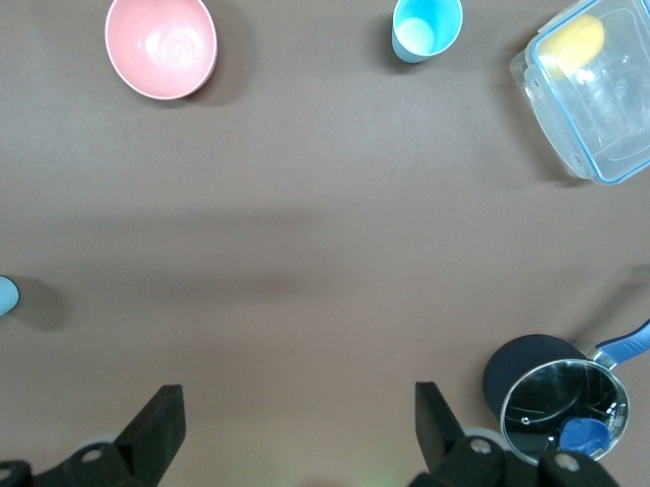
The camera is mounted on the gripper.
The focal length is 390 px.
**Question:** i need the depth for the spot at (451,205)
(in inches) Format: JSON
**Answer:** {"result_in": 21.6}

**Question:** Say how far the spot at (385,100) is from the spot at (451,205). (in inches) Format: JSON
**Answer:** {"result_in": 6.7}

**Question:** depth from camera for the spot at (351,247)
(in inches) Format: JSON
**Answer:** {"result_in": 22.3}

